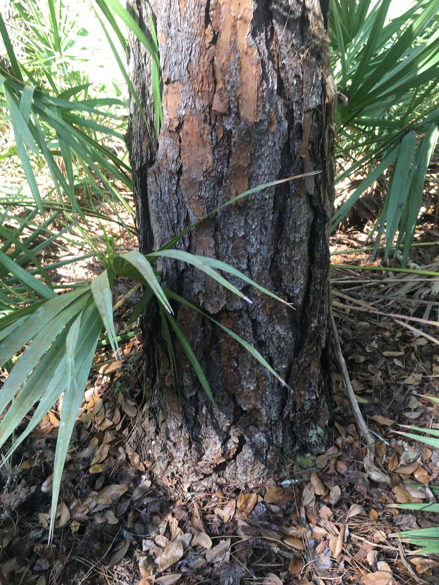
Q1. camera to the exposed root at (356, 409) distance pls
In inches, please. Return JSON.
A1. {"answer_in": 35.5}

